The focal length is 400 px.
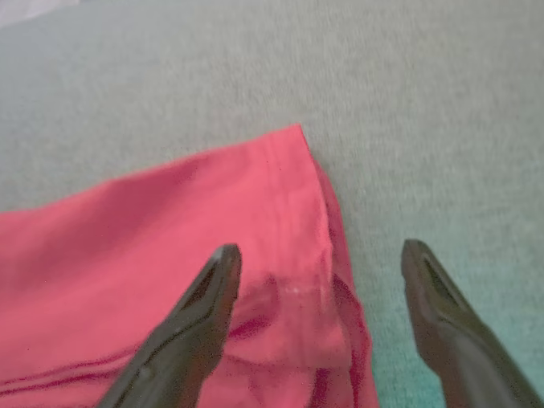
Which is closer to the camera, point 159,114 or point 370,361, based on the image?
point 370,361

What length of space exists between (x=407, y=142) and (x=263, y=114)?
71mm

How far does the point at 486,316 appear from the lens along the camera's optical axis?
11.9cm

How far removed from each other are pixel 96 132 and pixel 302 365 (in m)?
0.171

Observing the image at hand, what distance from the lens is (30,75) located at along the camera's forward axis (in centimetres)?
28.9

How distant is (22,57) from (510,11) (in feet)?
1.082

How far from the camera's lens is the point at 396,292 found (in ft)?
0.435

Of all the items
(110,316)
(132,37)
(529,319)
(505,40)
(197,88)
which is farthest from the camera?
(132,37)

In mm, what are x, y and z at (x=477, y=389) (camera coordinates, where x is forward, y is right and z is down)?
(64, 36, 32)

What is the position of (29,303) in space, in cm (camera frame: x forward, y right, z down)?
(16.0, -9.3, 3.8)

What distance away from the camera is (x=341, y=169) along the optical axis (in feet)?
0.545

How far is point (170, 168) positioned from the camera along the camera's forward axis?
0.547ft

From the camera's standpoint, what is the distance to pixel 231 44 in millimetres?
242

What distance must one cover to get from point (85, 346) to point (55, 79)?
0.200 meters

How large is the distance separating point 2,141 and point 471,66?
258 millimetres

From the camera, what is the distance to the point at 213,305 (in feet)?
0.290

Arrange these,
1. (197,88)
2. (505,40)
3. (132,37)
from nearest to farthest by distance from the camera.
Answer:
(505,40) < (197,88) < (132,37)

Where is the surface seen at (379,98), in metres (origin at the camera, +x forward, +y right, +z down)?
(0.184, 0.050, -0.049)

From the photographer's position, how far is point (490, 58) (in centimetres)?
18.1

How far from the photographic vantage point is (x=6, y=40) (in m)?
0.358

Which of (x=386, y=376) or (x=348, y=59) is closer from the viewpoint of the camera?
(x=386, y=376)

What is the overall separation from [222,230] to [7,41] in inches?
12.62

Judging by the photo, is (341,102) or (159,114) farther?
(159,114)
